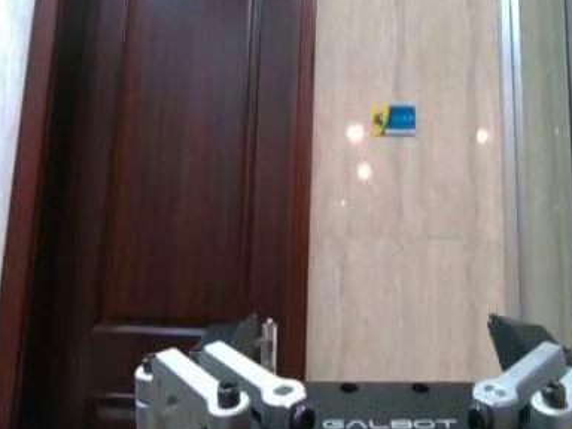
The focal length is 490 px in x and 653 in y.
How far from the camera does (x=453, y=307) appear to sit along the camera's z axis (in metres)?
1.15

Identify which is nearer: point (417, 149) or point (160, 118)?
point (417, 149)

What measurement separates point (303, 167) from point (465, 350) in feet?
1.72

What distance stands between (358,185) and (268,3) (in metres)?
0.53

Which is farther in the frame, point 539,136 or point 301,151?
point 301,151

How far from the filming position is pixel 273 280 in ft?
4.41

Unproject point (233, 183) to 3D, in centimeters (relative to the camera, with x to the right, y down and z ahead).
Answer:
(-14.4, -6.8, 140.9)

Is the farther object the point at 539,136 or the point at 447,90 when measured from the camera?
the point at 447,90

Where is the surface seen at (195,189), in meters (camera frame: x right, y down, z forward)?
(-0.250, -0.056, 1.428)

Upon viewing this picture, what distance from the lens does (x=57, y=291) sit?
4.748 ft

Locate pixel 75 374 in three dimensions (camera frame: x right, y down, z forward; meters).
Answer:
(-0.556, 0.318, 1.408)

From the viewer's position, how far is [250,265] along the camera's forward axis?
4.475 ft

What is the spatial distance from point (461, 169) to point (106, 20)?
3.666 ft

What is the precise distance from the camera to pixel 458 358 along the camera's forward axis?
1.13 m

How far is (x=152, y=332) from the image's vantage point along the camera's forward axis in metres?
1.39

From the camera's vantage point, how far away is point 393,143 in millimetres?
1241

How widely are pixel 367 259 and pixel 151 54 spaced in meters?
0.81

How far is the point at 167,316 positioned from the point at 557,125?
104.2cm

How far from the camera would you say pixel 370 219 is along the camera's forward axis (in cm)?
122.4

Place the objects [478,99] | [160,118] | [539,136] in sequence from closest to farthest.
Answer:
[539,136]
[478,99]
[160,118]

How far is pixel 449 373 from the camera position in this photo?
1.13m

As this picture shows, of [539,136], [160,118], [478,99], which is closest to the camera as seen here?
[539,136]

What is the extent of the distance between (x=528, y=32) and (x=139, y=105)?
3.606ft
